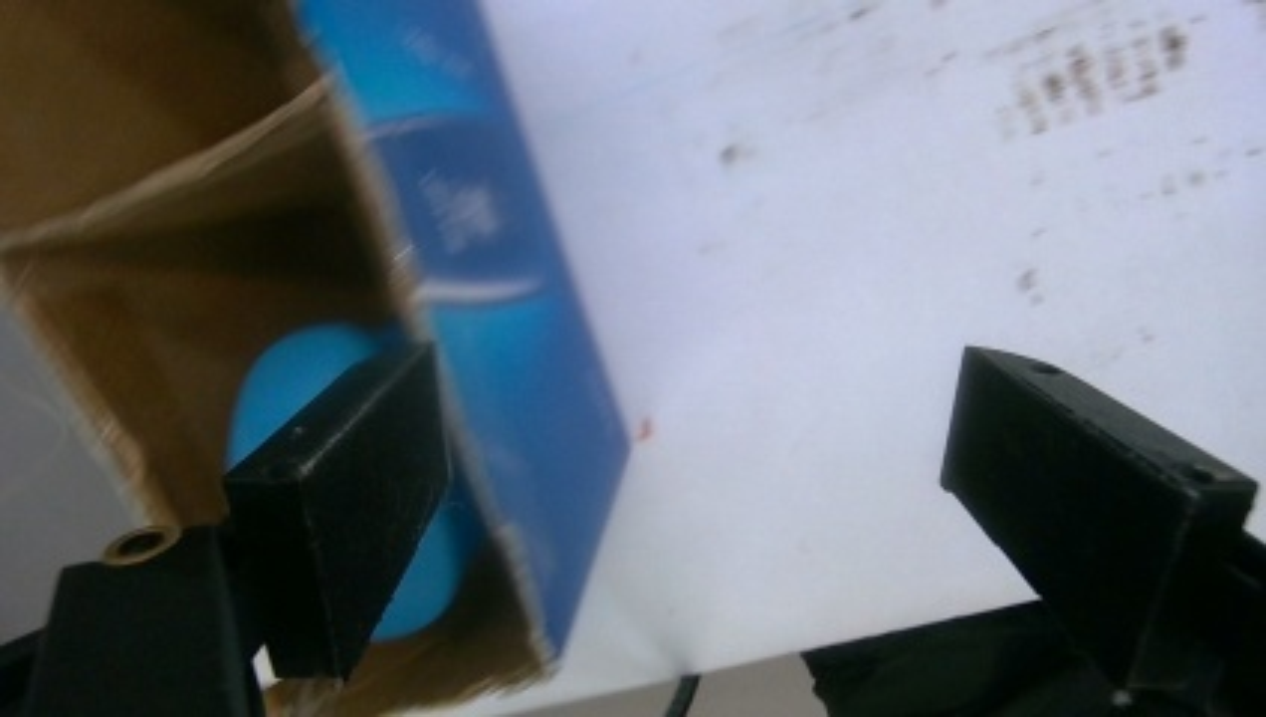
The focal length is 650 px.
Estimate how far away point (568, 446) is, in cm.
23.3
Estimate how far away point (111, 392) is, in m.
0.170
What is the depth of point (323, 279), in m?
0.273
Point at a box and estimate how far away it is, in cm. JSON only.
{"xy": [147, 246], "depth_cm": 18.8}
